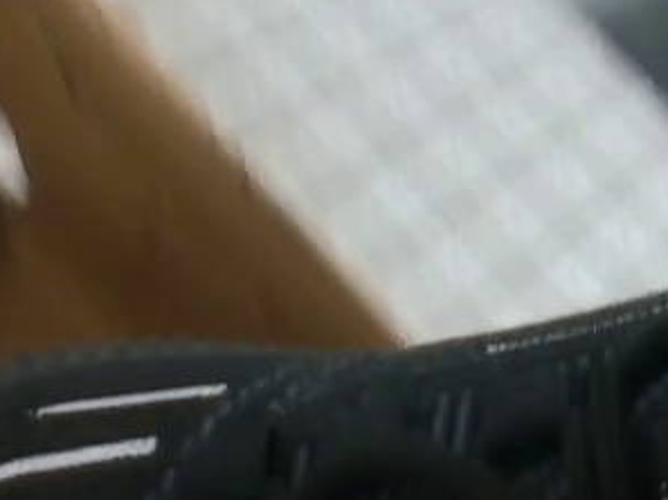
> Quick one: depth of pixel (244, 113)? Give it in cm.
57.0
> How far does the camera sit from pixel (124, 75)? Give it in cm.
40.9
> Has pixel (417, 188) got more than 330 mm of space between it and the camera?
Yep
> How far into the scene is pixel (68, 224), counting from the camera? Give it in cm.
44.8
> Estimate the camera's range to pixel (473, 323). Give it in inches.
21.6
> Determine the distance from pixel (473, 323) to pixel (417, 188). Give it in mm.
71
